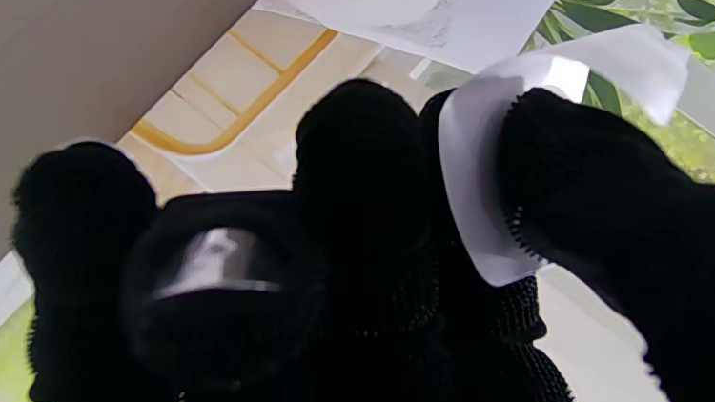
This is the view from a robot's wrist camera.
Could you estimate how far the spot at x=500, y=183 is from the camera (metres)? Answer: Roughly 0.094m from the viewpoint.
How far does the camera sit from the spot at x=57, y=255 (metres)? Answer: About 0.080m from the camera.
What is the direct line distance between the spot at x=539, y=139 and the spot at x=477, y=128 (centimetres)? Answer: 1.3cm or so.
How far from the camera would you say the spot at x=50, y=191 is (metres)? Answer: Roughly 0.079m.
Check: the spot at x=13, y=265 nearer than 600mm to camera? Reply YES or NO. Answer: YES
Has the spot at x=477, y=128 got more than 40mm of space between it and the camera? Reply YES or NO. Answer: YES
